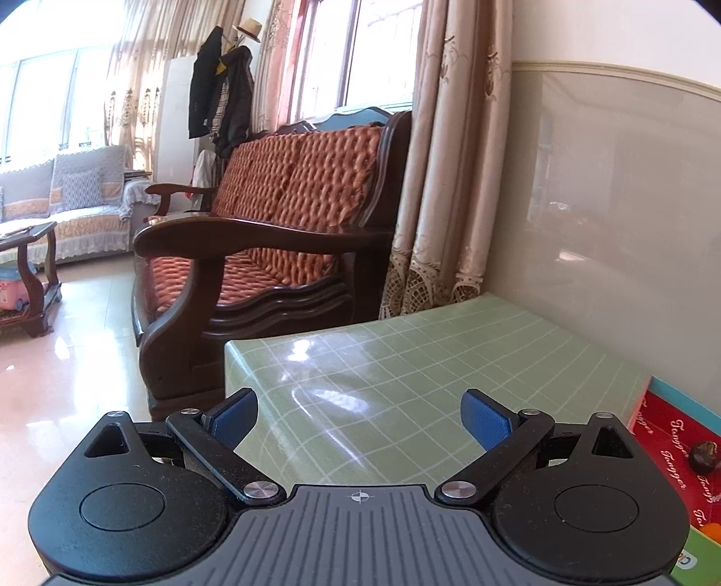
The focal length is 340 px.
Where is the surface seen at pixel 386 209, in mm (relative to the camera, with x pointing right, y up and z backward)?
(64, 241, -772)

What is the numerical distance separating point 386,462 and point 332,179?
808mm

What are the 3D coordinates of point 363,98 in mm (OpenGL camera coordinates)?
(15, 866, -1169)

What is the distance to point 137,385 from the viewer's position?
859 millimetres

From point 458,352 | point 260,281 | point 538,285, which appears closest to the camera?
point 458,352

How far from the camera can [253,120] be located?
1.685 m

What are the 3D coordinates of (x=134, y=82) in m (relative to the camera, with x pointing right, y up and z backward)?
(-2.093, 2.122, -2.034)

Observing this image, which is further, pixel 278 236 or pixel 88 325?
pixel 88 325

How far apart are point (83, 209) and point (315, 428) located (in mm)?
2712

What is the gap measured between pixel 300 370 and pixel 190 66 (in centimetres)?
307.1

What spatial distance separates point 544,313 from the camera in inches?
23.92

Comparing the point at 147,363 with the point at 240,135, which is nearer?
the point at 147,363

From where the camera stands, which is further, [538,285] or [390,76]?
[390,76]

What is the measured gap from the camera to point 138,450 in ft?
0.212

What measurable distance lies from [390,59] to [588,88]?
86.4cm

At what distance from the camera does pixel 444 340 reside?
0.437 m

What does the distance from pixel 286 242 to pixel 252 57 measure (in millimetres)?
1913

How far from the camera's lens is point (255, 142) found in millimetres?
1488

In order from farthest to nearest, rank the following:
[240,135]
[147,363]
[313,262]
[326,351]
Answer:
[240,135] → [313,262] → [147,363] → [326,351]

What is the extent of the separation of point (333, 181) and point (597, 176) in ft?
2.172

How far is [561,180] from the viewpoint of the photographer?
53.7cm

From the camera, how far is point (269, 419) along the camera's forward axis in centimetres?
27.1

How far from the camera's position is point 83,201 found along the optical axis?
6.025 feet
